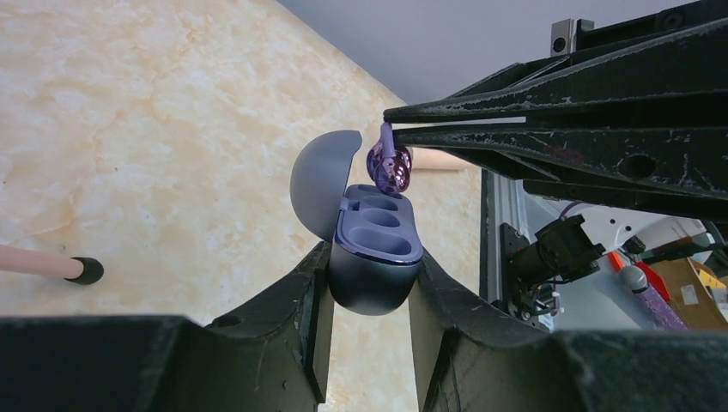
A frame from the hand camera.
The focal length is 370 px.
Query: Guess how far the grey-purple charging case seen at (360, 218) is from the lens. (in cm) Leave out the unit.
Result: 11.9
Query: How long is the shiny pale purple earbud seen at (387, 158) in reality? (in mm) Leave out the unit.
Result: 25
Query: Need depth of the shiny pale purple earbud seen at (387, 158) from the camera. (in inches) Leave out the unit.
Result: 5.3
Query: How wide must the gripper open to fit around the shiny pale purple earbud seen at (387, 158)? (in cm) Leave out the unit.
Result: 1.6
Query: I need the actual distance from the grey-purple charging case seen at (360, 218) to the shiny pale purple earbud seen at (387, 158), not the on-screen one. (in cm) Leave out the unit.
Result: 2.7
